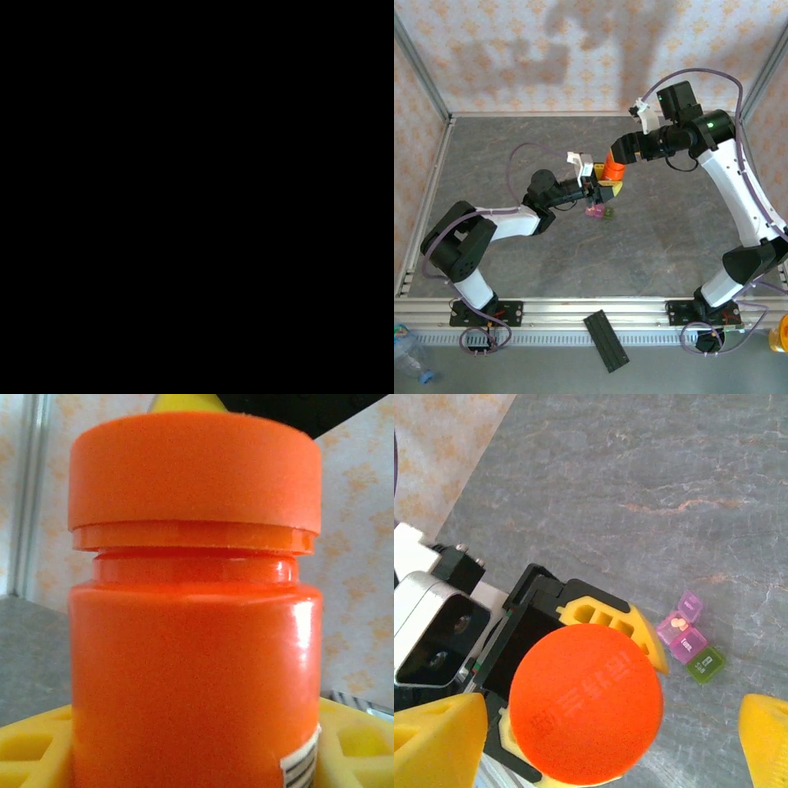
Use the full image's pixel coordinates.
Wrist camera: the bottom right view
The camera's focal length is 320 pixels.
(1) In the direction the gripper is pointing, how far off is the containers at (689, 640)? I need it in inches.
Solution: 9.7in
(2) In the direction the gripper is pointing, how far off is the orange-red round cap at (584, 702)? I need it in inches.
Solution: 0.3in
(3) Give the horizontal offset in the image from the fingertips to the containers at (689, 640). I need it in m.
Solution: right by 0.090m
